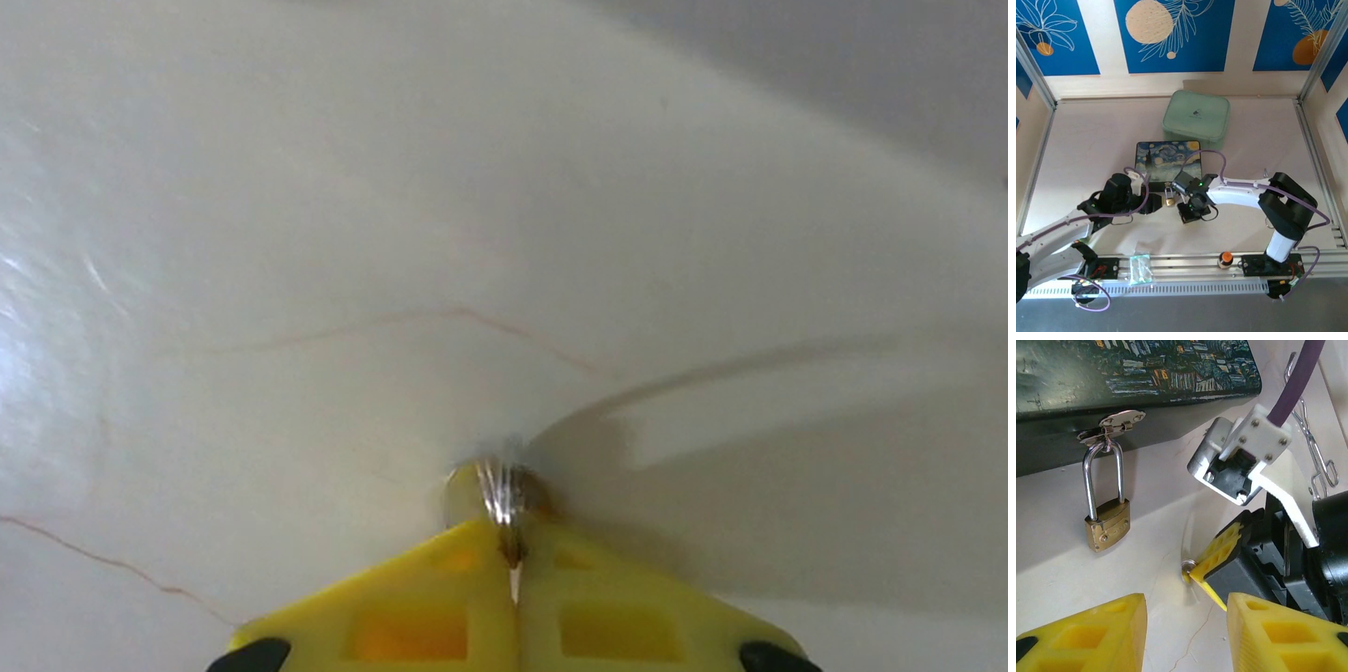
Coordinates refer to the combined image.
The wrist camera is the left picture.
The Euclidean distance from the gripper fingertips to the thin silver key seen at (506, 494) is 1 cm.
